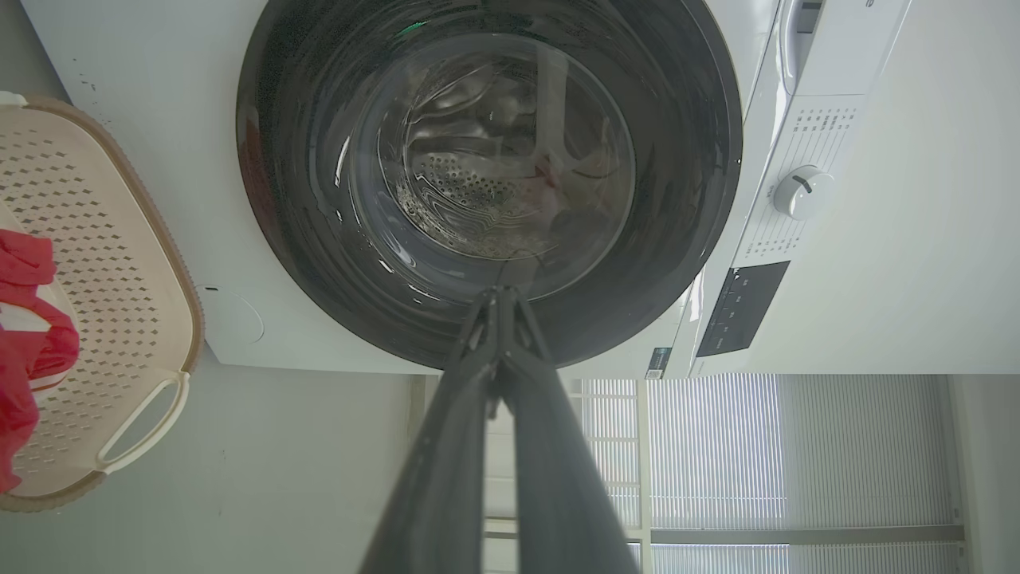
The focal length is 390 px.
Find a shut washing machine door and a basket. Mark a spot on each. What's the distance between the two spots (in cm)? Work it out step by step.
Shut washing machine door: at (303, 160), depth ≈ 39.4 cm
Basket: at (112, 263), depth ≈ 40.7 cm
Gap in the image plane ≈ 24.4 cm
Depth gap = 40.7 - 39.4 = 1.3 cm
Distance = √(gap in the image plane² + depth gap²) = √(24.4² + 1.3²) = 24.4 cm
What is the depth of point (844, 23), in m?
0.34
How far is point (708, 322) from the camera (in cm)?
53.2
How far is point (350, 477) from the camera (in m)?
1.14
